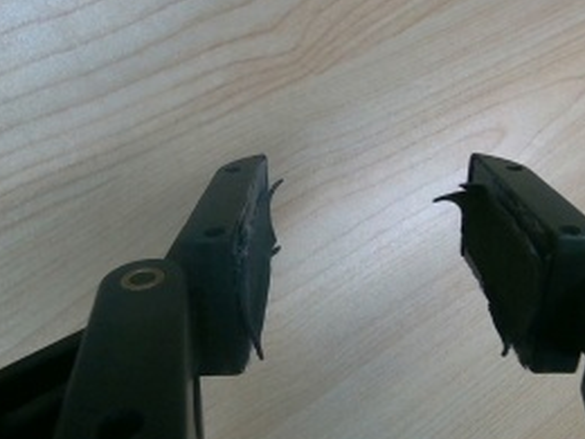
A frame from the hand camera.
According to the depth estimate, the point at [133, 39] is 5.7 inches from the camera.
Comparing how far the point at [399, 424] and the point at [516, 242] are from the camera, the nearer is the point at [516, 242].
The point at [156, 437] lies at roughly 2.0 inches from the camera.
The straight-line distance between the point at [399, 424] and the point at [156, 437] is 5.3 inches.
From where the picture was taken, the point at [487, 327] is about 6.8 inches away.
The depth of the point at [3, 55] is 5.4 inches.
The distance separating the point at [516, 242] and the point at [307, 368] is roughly 3.6 inches.
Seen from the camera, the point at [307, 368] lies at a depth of 6.3 inches.
